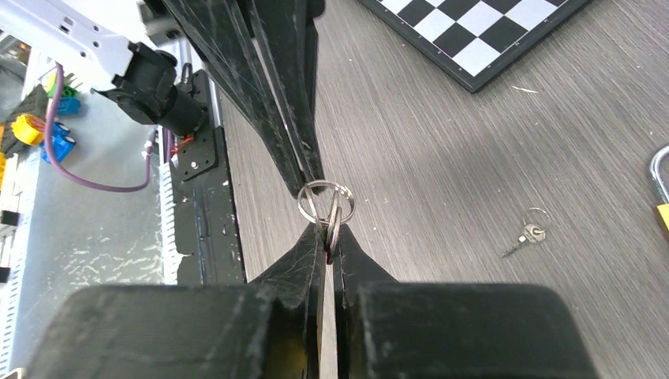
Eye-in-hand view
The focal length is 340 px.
**To avoid crossing, the arm entering from the image's left edge should take which object, the key seen at 532,236 or the yellow padlock seen at 653,166?**
The key

**From the camera's view, if a tape measure were pulled out from the yellow padlock seen at 653,166 to reach the gripper, which way would it extend, right or left?**
Left

**Suppose the picture is rotated 360 degrees. Which side of the gripper would the key seen at 532,236 then be on, left or right?**
Right

